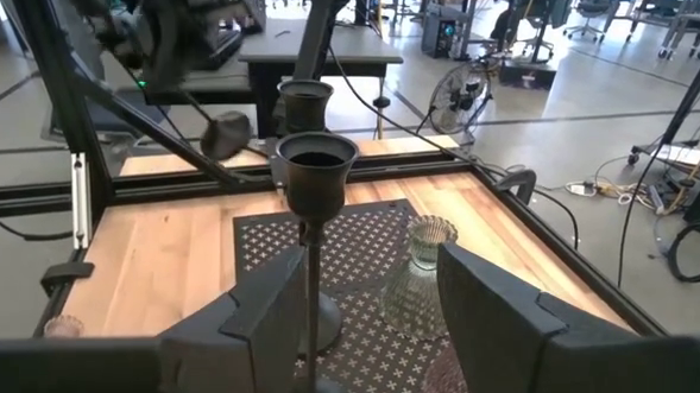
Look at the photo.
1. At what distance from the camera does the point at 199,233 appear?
Seen from the camera, the point at 199,233 lies at a depth of 0.63 m.
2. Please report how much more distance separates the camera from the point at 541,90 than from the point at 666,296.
The point at 541,90 is more remote from the camera than the point at 666,296 by 2.32 m.
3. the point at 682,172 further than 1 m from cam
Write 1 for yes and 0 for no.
1
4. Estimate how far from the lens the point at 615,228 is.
From where the picture was taken, the point at 615,228 is about 2.15 m away.
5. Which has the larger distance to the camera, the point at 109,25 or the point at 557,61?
In terms of distance to the camera, between the point at 109,25 and the point at 557,61 the larger belongs to the point at 557,61.
